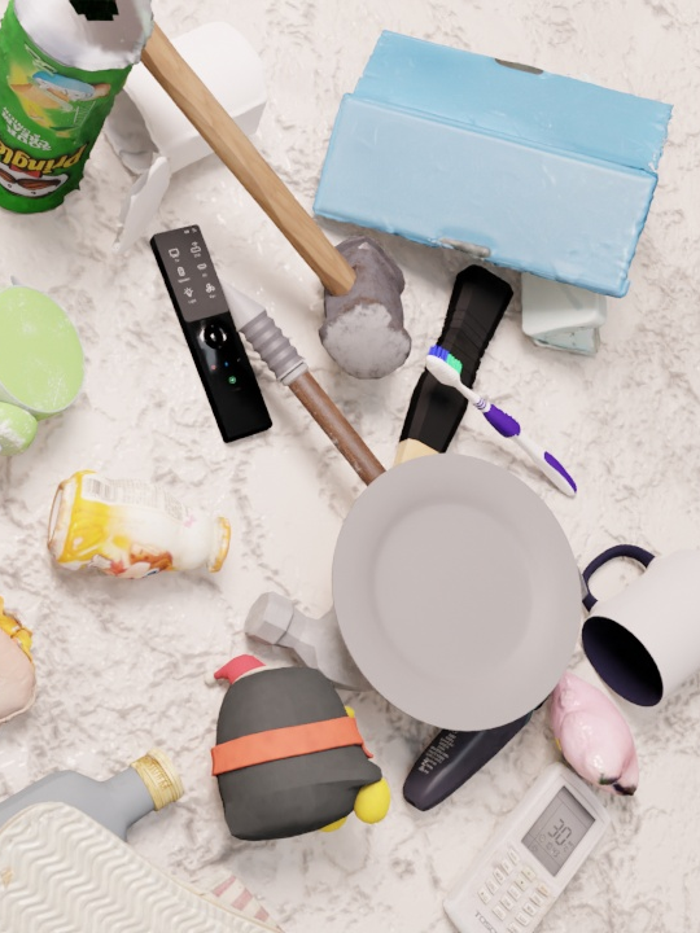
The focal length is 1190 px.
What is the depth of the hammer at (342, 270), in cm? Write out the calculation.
Edge pixels: (155, 24), (381, 378)
True span across the view ≈ 26.2 cm
Span in the image = √((381 − 155)² + (378 − 24)²) = 420 px
Depth = focal length × true span / span in the image = 1190 × 26.2 / 420 = 74.2 cm
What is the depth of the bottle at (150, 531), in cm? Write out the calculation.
Edge pixels: (49, 515), (230, 544)
True span across the view ≈ 11.4 cm
Span in the image = √((230 − 49)² + (544 − 515)²) = 183 px
Depth = focal length × true span / span in the image = 1190 × 11.4 / 183 = 74.1 cm
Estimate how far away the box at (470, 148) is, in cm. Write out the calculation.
Edge pixels: (335, 116), (650, 203)
True span across the view ≈ 23.3 cm
Span in the image = √((650 − 335)² + (203 − 116)²) = 327 px
Depth = focal length × true span / span in the image = 1190 × 23.3 / 327 = 84.8 cm
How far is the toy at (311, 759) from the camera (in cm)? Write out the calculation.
Edge pixels: (250, 655), (250, 840)
True span across the view ≈ 11.6 cm
Span in the image = 840 − 655 = 185 px
Depth = focal length × true span / span in the image = 1190 × 11.6 / 185 = 74.6 cm
